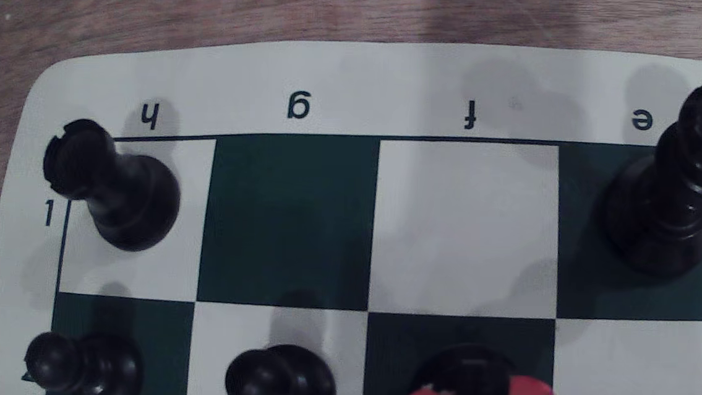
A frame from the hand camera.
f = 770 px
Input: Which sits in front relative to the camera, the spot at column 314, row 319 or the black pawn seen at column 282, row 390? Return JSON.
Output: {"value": "black pawn seen at column 282, row 390"}
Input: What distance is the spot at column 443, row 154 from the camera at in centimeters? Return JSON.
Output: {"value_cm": 15.9}
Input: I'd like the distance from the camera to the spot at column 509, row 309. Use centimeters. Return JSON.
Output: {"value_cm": 14.7}
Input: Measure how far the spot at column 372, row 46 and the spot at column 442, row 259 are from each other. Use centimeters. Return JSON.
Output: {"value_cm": 5.2}
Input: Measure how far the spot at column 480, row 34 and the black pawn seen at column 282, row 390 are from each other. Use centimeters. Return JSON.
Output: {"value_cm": 9.2}
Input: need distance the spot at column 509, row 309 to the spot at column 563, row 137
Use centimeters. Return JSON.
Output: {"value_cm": 3.8}
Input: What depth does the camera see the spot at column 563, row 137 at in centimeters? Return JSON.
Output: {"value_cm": 15.6}
